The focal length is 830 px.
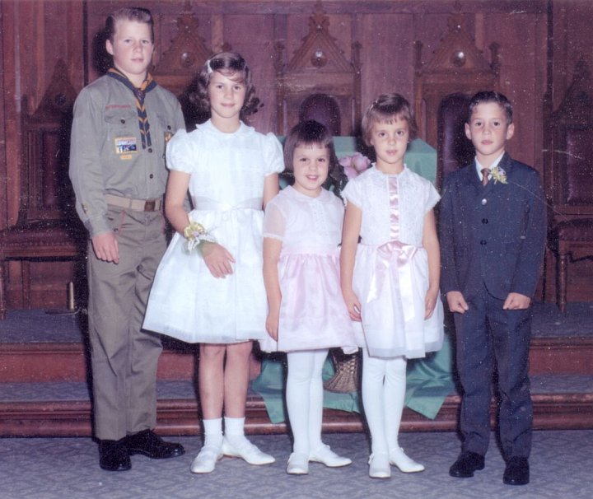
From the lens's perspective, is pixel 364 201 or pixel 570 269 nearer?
pixel 364 201

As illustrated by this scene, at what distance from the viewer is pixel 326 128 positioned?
297cm

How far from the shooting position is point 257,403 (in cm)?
341

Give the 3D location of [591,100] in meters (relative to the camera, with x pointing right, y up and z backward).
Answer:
(1.93, 0.97, -5.43)

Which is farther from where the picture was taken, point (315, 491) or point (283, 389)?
point (283, 389)

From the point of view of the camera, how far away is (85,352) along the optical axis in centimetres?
381

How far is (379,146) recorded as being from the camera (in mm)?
2877

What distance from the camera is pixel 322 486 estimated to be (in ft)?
9.12

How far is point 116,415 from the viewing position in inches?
117

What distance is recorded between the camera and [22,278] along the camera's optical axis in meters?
5.45

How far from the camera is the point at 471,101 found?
114 inches

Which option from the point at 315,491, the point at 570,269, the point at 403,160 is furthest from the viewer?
the point at 570,269

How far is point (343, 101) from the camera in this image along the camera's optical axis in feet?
18.8

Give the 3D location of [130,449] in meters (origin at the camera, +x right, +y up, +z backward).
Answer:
(-0.61, -0.74, -3.08)

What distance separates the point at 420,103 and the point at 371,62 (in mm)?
437

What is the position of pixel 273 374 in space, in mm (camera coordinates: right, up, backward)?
(-100, -549, -3660)

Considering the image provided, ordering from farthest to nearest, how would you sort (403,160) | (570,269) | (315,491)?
1. (570,269)
2. (403,160)
3. (315,491)

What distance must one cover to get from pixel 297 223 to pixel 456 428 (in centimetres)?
116

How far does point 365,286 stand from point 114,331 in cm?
90

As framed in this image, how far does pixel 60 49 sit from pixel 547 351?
3650 mm

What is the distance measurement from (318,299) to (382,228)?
1.08 feet

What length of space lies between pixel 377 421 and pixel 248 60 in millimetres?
3510
